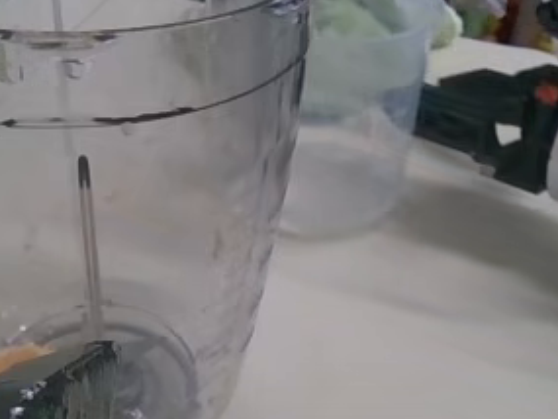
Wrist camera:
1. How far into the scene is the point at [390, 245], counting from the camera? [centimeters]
40.1 cm
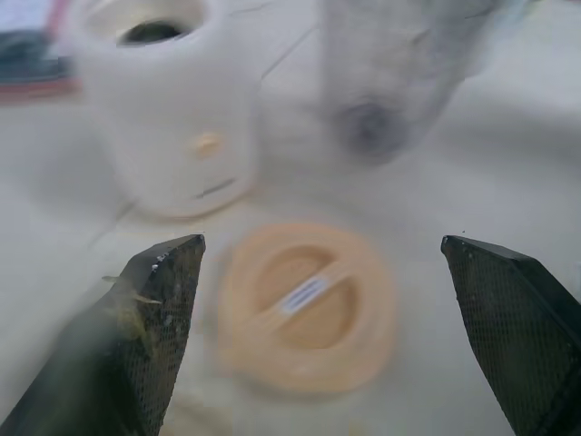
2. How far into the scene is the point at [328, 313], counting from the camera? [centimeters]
25.7 cm
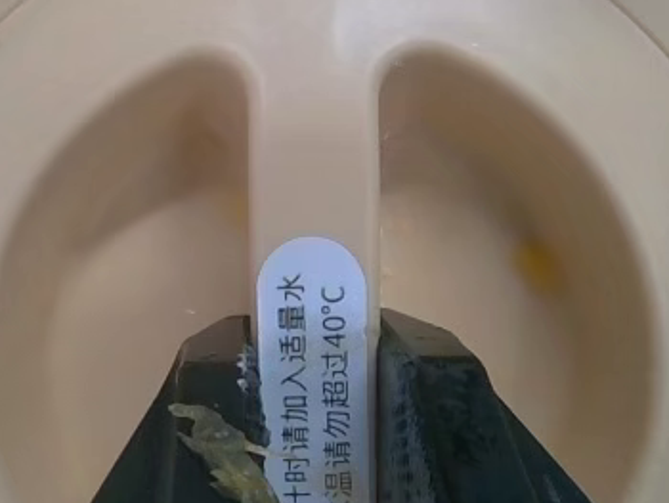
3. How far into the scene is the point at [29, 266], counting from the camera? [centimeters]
10.7 cm
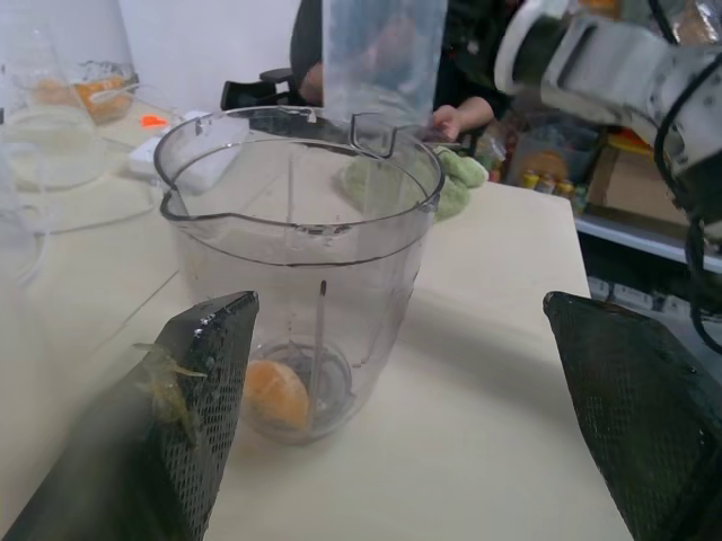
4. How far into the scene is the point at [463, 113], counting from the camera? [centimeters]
91.3 cm
